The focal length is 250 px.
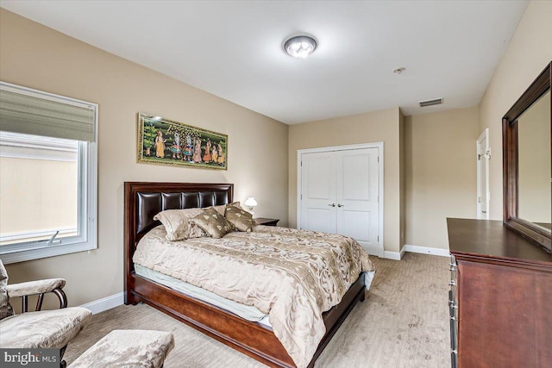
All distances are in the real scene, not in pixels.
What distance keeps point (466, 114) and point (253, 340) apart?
16.1 ft

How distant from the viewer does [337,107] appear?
4.38m

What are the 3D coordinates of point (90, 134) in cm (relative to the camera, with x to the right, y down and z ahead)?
(-183, -50, 248)

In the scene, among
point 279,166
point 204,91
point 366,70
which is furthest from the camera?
point 279,166

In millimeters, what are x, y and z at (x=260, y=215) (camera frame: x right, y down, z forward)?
(-288, 592, 4781)

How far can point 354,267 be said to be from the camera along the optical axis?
244cm

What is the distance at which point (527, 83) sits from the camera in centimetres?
187

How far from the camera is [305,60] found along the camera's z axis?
2.76m

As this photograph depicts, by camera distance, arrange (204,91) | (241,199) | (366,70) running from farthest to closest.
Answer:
1. (241,199)
2. (204,91)
3. (366,70)

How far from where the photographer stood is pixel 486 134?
3.39 m

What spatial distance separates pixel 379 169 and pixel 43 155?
4556 millimetres

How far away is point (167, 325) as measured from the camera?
230cm

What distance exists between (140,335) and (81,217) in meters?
1.65

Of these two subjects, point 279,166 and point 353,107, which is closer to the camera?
point 353,107

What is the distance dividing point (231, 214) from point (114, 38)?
218 cm

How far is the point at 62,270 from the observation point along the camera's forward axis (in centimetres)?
231

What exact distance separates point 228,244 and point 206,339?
80 centimetres

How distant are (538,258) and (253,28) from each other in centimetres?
241

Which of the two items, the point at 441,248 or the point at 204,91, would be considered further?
the point at 441,248

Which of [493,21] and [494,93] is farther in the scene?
[494,93]

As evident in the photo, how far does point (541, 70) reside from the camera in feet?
5.37

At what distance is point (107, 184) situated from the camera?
2.61 m

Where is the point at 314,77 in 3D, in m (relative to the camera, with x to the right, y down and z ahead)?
(0.49, -1.35, 3.20)
